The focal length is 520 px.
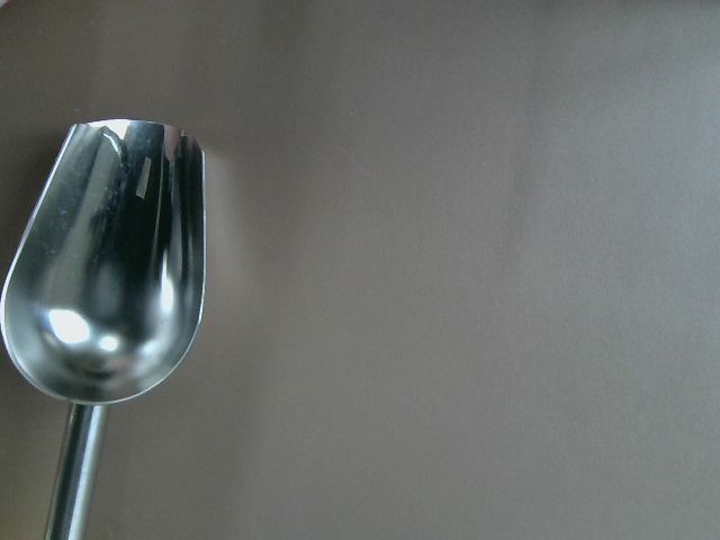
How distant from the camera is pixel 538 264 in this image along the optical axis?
30.4 centimetres

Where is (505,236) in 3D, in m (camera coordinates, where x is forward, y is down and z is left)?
(0.301, -0.018, -0.084)

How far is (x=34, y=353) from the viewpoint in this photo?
10.17 inches

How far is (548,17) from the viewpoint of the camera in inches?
11.42

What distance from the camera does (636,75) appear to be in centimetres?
29.5

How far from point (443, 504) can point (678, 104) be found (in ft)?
0.894

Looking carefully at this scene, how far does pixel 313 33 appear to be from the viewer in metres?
0.288

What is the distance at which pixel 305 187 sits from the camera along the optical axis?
0.296 metres

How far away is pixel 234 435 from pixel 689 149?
31.4cm

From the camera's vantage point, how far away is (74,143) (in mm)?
267

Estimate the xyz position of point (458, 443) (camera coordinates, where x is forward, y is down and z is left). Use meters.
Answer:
(0.313, 0.106, -0.058)

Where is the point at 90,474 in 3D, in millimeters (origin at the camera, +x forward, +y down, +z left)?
(260, 103, 136)

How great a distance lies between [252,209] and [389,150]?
0.279ft

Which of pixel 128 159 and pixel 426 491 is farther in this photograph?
pixel 426 491

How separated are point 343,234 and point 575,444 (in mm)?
189

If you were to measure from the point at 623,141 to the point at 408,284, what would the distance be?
0.485 feet

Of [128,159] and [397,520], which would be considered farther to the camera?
[397,520]

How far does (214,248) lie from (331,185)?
0.076 metres

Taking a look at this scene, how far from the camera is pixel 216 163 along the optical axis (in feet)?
0.961

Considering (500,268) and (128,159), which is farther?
(500,268)

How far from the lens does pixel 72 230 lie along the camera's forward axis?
0.270m
